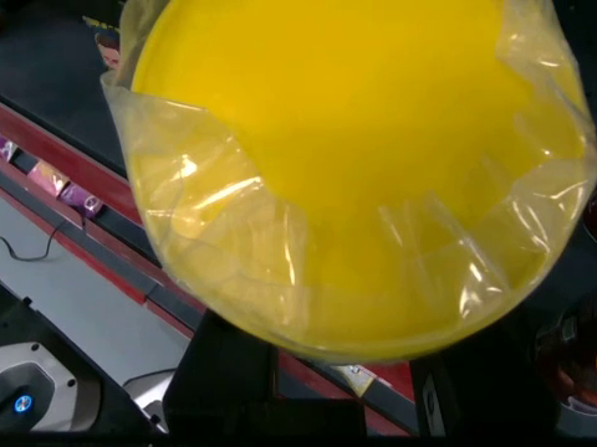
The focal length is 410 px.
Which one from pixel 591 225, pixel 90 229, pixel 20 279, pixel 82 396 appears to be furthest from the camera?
pixel 20 279

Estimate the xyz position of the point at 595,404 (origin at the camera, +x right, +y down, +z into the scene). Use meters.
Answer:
(0.164, 0.100, 0.225)

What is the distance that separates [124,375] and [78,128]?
37.73 inches

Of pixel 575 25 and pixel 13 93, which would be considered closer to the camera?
pixel 575 25

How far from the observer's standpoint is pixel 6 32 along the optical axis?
526 mm

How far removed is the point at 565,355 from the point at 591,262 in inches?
4.55

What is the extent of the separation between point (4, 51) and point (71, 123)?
0.179m

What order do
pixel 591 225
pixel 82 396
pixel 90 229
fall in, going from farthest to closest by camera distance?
pixel 90 229
pixel 82 396
pixel 591 225

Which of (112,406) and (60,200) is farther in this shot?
(60,200)

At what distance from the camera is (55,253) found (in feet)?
4.567

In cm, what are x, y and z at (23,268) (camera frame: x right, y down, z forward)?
(-92.6, 15.3, 138.9)

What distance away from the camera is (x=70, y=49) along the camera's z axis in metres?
0.500

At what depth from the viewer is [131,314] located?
4.108 ft

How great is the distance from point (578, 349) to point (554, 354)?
26 millimetres

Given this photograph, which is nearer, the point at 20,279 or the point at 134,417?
the point at 134,417

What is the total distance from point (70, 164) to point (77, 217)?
0.532m

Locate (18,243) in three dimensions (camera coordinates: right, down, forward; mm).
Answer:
(-974, 71, 1434)

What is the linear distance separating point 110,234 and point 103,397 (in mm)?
503

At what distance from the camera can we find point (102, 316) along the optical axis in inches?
49.85

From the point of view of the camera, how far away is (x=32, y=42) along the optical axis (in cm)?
51.1

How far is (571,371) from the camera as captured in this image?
8.86 inches

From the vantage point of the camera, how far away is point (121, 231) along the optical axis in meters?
0.848

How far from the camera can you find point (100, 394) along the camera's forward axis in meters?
0.412
